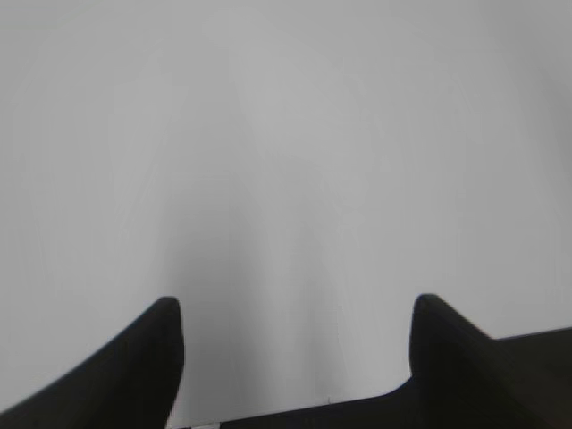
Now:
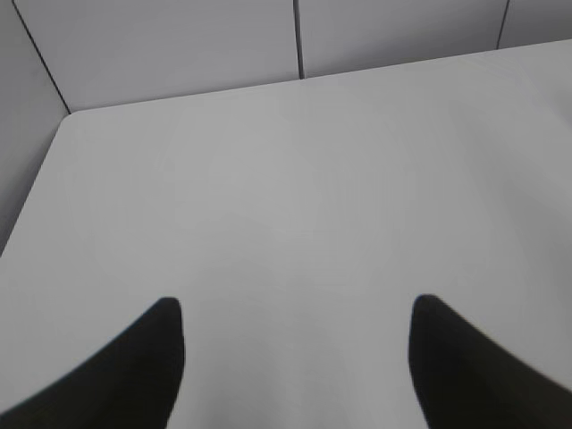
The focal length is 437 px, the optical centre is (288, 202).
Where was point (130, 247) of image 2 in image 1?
[100, 149]
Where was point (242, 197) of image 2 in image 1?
[231, 82]
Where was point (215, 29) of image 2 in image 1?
out of view
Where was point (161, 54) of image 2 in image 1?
out of view
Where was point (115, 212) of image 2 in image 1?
[78, 103]
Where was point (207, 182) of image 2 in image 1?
[187, 62]
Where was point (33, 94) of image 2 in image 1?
out of view
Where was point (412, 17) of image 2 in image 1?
out of view
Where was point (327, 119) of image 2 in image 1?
out of view
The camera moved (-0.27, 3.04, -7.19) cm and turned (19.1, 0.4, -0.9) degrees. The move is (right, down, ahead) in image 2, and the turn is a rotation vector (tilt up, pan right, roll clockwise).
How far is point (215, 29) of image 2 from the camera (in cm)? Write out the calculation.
Match in image 1: out of view, so can't triangulate
Depth by eye ≈ 58.3 cm
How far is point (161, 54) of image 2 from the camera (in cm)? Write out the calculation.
Match in image 1: out of view, so can't triangulate
Depth by eye ≈ 59.5 cm
